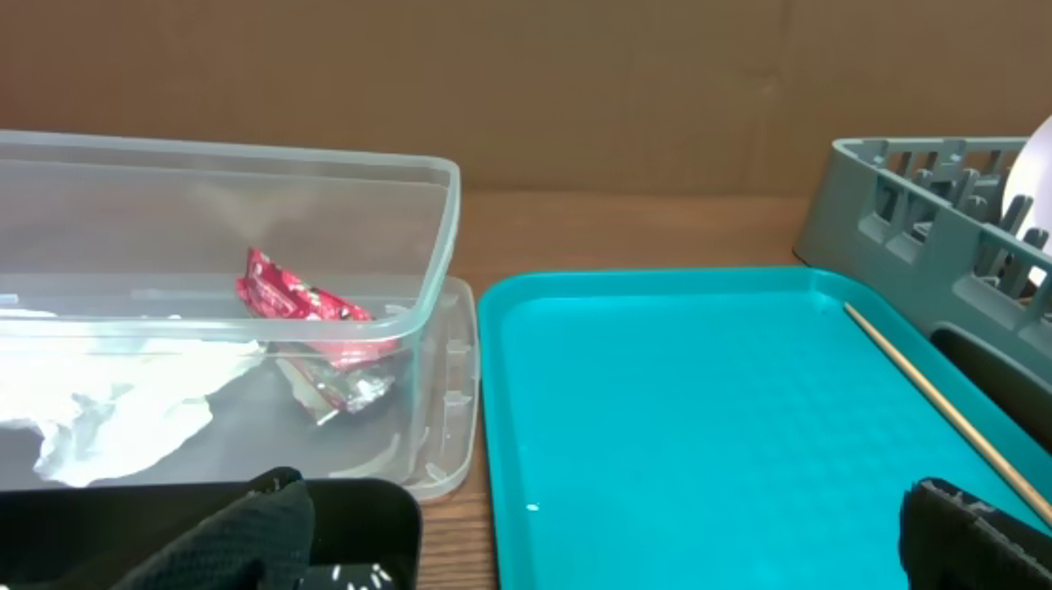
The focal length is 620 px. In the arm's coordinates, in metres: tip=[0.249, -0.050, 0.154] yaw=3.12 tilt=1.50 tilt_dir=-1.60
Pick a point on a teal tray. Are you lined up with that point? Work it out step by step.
Teal tray: pixel (714, 437)
Going straight down, the gripper lands: below the image
Offset right in the image ≈ 0.078 m
Offset up in the image ≈ 0.188 m
Image right, in the arm's axes = (cos(yaw), sin(yaw)) = (cos(3.12), sin(3.12)) = (-1.000, 0.022)
Image up, in the arm's axes = (-sin(yaw), cos(yaw)) = (-0.022, -1.000)
Move = offset right * image right + offset up * image up = 0.078 * (-1.000, 0.022) + 0.188 * (-0.022, -1.000) = (-0.082, -0.186) m
Target = tip + move = (0.249, -0.050) + (-0.082, -0.186) = (0.167, -0.236) m
Length of the move = sqrt((-0.082)^2 + (-0.186)^2) = 0.203 m
Lined up (within 0.02 m)? 0.203 >= 0.02, so no
